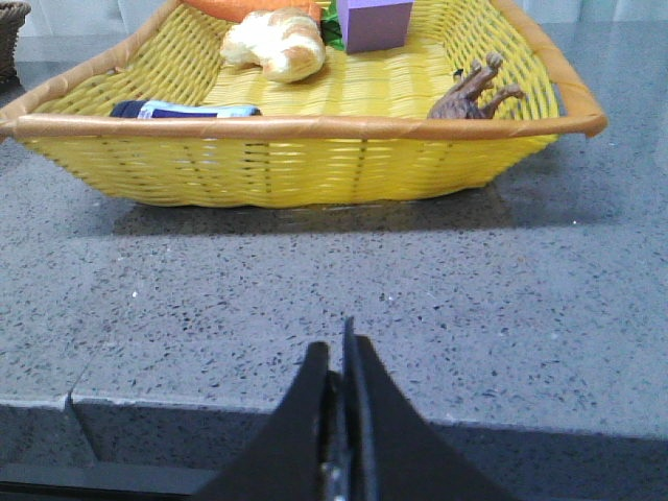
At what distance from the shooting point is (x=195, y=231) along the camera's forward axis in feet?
0.921

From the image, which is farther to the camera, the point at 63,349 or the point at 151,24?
the point at 151,24

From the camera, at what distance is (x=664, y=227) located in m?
0.263

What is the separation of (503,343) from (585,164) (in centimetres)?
17.9

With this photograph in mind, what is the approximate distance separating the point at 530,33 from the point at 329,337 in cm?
24.6

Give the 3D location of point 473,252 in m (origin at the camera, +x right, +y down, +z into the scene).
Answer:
(0.070, 0.007, 0.252)

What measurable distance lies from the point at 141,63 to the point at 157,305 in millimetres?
242

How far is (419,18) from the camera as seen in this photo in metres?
0.541

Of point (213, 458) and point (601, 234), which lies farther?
point (601, 234)

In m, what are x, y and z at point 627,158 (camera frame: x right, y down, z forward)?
(0.190, -0.051, 0.331)

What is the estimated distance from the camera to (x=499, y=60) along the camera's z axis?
0.889 ft

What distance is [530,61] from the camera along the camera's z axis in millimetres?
311

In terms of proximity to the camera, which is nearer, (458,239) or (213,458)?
(213,458)

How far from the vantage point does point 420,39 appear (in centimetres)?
53.0

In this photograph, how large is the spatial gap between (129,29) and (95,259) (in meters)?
0.581

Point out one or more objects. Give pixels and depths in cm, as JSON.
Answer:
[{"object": "yellow basket", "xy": [314, 157], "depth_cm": 24.7}, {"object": "brown toy animal", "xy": [470, 96], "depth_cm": 28.9}]

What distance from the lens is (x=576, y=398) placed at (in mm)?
179

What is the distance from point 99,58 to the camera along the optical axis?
0.361 metres
